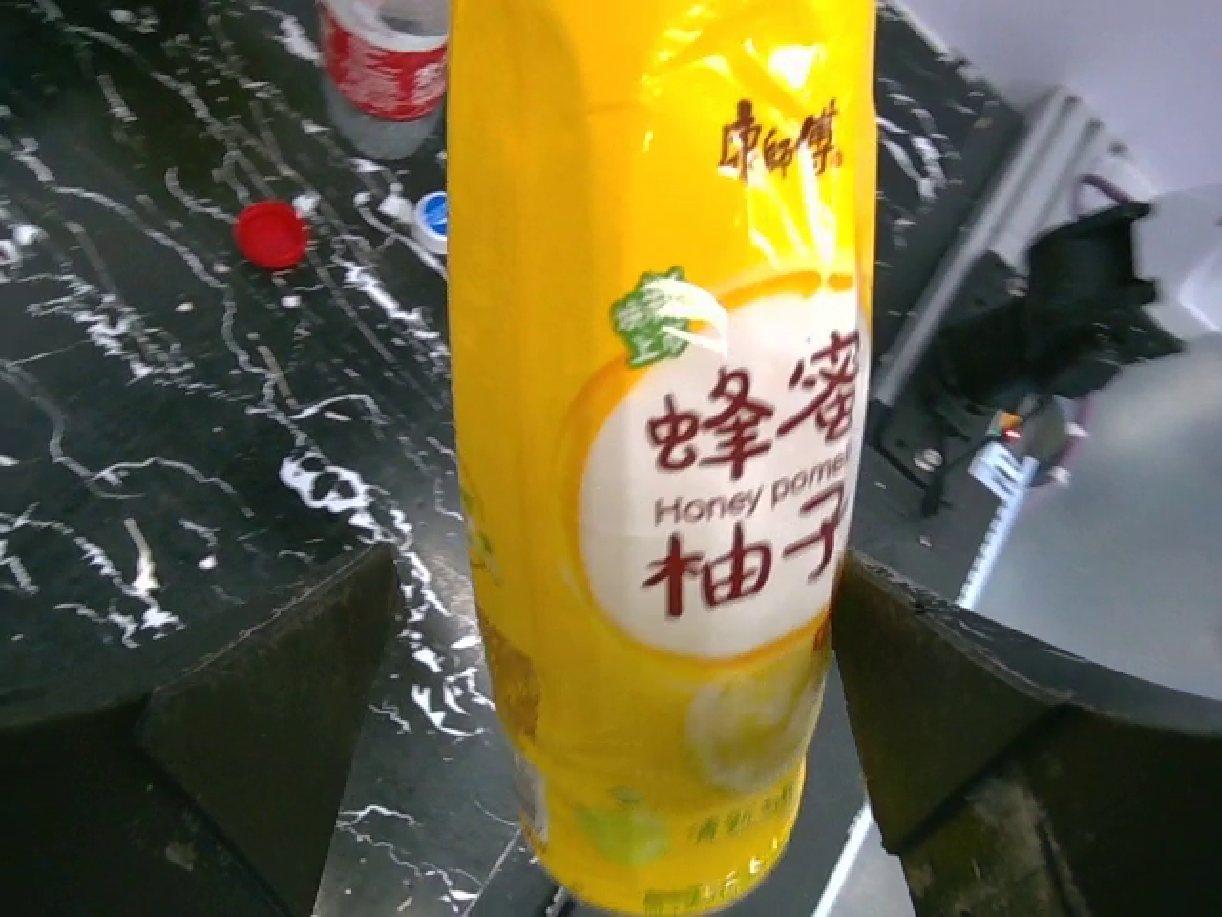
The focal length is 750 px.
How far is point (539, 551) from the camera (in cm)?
9.8
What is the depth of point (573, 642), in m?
0.102
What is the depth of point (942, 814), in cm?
9.8
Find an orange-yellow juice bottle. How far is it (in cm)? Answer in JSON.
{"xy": [663, 157], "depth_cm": 7.8}
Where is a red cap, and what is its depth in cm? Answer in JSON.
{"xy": [273, 237], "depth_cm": 37.9}
